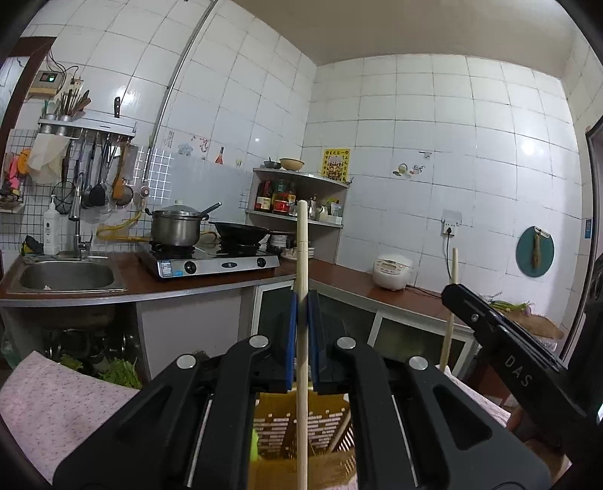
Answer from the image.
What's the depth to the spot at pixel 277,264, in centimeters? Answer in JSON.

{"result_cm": 132}

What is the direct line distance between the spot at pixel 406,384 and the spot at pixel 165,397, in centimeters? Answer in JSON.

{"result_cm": 8}

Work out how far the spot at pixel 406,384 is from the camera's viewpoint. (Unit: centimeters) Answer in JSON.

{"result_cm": 6}

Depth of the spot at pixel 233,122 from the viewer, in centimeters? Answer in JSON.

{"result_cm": 145}

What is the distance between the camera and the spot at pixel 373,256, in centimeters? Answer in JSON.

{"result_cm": 169}

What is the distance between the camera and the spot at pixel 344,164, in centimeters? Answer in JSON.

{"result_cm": 184}

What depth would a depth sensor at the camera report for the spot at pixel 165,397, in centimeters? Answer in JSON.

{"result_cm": 5}

